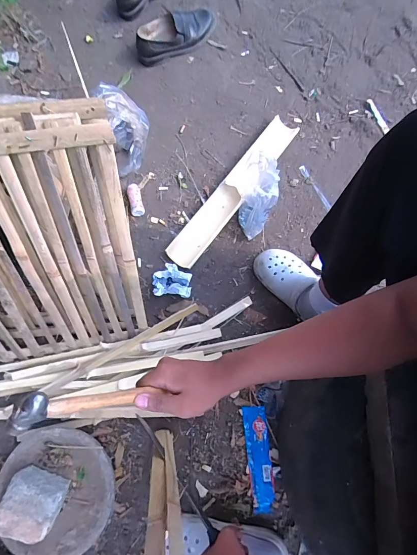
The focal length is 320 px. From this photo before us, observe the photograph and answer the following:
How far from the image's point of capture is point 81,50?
1.010m

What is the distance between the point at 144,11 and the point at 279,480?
140.6 centimetres

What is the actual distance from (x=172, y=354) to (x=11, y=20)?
3.936 ft

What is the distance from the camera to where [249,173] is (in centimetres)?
79.4

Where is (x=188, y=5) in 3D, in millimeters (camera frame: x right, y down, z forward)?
(-67, -898, 1055)

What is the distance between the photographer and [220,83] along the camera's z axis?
3.291 feet

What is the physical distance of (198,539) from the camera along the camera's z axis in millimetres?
633

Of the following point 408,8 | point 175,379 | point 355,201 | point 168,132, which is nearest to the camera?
point 175,379

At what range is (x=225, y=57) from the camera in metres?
1.026

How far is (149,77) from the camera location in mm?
1013

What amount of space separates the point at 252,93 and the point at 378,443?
3.234 feet

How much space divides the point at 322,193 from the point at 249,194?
0.769 ft

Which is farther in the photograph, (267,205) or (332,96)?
(332,96)

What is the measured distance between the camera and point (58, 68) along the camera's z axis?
3.381 feet

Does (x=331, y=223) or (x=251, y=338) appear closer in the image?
(x=331, y=223)

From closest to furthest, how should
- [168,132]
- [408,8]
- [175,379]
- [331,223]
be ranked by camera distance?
[175,379] → [331,223] → [168,132] → [408,8]

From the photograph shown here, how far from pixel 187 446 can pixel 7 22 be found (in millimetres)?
1398

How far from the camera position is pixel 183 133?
97.1 centimetres

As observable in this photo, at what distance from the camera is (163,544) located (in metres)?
0.409

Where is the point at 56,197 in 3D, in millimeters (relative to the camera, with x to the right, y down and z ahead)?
(-266, -140, 560)

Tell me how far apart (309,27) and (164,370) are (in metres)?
1.206

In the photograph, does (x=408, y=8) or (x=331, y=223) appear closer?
(x=331, y=223)

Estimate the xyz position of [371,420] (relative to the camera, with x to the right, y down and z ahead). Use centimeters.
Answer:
(28.1, 24.8, 54.6)
